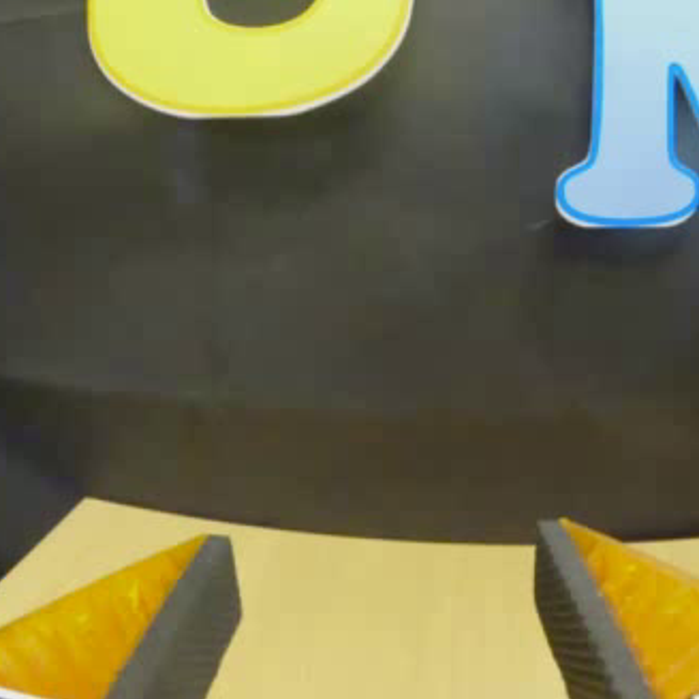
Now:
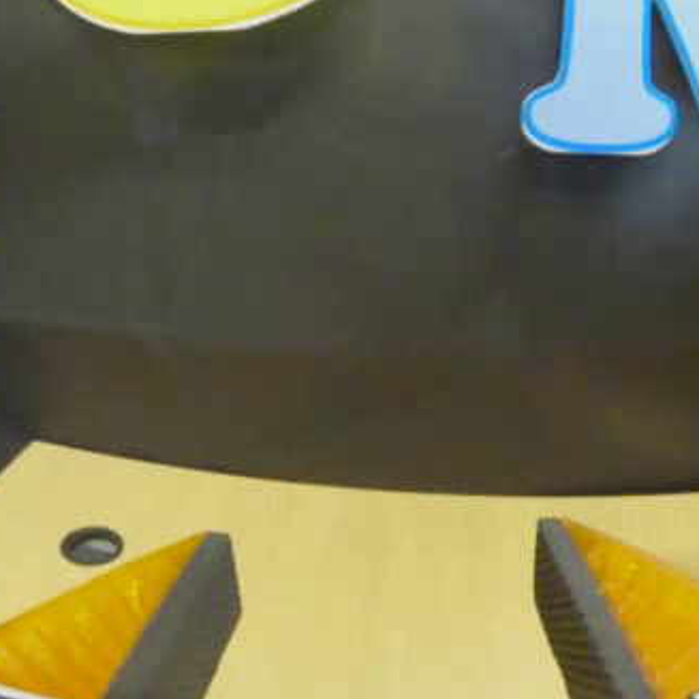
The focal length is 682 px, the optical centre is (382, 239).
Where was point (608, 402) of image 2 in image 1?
[639, 455]
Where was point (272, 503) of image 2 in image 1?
[319, 555]
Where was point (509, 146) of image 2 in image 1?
[543, 218]
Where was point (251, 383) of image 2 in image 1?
[300, 443]
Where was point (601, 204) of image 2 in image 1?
[630, 271]
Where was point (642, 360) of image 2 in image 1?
[671, 415]
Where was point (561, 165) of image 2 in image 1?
[593, 237]
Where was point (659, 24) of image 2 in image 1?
[682, 100]
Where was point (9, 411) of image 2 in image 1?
[61, 470]
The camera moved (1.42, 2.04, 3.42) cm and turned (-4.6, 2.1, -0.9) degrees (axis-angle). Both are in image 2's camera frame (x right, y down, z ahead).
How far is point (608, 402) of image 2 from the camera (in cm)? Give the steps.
Same point in image 1: (639, 455)
Lens distortion: too large to triangulate
Depth by eye ≈ 57.5 cm
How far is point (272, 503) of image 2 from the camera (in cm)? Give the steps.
Same point in image 1: (319, 555)
Lens distortion: too large to triangulate
Depth by eye ≈ 61.9 cm
